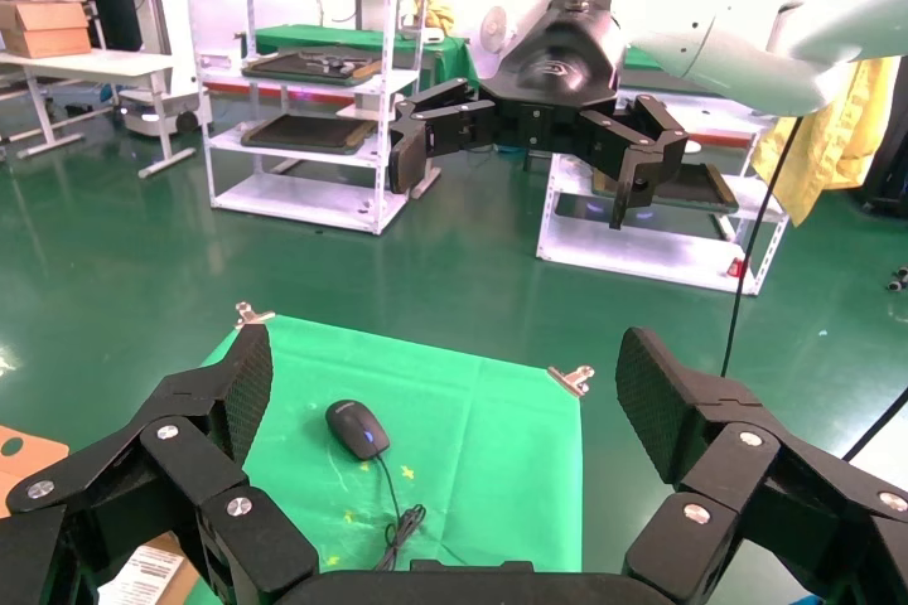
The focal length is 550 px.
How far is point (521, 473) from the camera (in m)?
0.73
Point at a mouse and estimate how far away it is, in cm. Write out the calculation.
Position in the image: (356, 427)
Edges: (342, 443), (371, 413)
Size in the image = √((371 - 342)² + (443 - 413)²) = 42 px
True size ≈ 5.6 cm
Distance from the camera = focal length · true size / size in the image = 550 · 5.6 / 42 = 73.3 cm
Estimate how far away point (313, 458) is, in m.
0.73
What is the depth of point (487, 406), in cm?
83.7
